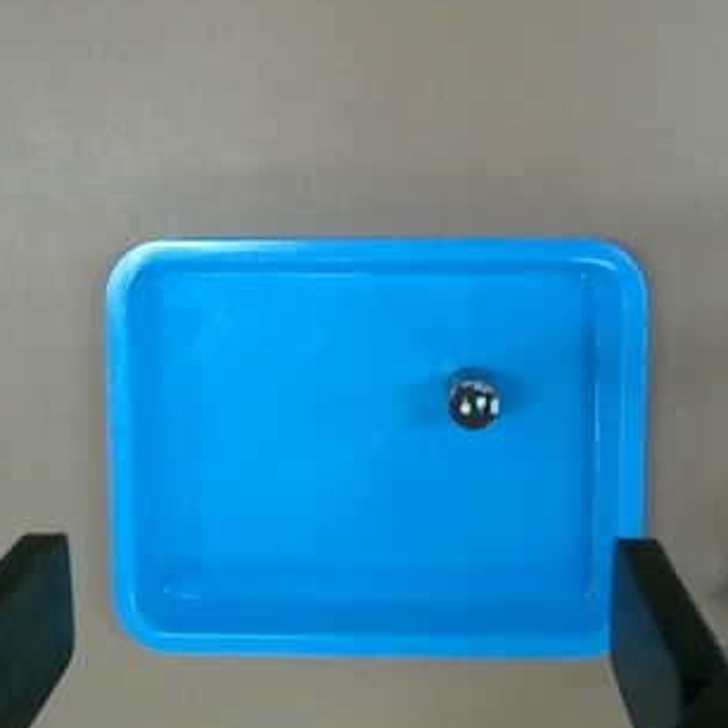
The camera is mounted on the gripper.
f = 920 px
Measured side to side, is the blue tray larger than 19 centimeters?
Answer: Yes.
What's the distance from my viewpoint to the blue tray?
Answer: 59.3 centimeters.
